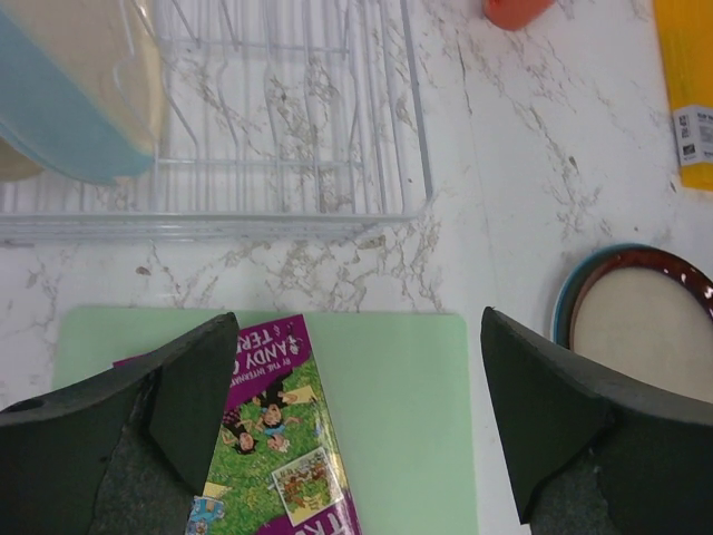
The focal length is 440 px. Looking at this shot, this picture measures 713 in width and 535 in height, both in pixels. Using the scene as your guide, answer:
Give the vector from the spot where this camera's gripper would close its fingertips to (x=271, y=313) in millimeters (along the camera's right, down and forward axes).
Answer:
(-70, 16, 191)

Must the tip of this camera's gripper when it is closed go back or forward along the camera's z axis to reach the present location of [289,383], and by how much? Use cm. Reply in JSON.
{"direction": "forward", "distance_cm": 15.9}

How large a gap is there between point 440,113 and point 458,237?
0.13m

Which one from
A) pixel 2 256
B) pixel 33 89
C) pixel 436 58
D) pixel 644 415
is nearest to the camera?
pixel 644 415

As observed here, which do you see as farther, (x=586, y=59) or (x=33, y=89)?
(x=586, y=59)

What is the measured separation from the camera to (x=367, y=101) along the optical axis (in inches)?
16.05

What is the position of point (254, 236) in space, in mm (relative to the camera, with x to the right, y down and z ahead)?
(-87, -26, 352)

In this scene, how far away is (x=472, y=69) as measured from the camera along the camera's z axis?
446mm

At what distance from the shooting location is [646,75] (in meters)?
0.51

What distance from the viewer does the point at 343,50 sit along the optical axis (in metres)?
0.41

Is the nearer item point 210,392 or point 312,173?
point 210,392

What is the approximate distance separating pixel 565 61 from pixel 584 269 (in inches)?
9.82

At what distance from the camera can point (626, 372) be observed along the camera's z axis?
39.3cm

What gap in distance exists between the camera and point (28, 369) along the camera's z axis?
0.962 ft

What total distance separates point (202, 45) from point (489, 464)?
17.04 inches

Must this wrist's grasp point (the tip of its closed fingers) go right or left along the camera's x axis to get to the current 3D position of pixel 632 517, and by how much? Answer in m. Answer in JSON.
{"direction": "right", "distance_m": 0.045}

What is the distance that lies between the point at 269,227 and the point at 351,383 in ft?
0.46

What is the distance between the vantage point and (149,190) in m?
0.34

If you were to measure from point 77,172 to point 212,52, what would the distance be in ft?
0.66

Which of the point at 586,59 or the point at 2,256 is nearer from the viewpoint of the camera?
the point at 2,256

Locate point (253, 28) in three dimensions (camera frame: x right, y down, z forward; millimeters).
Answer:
(-100, -220, 396)

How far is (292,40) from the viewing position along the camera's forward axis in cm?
40.3

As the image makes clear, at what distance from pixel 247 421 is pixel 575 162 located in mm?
399

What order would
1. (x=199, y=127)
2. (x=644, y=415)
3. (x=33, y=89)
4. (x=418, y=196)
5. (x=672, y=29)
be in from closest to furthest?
(x=644, y=415)
(x=33, y=89)
(x=199, y=127)
(x=418, y=196)
(x=672, y=29)

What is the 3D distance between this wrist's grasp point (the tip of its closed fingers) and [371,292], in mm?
216

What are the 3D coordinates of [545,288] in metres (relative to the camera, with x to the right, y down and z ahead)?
(0.170, 0.018, 0.406)

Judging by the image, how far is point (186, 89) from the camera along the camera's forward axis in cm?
36.7
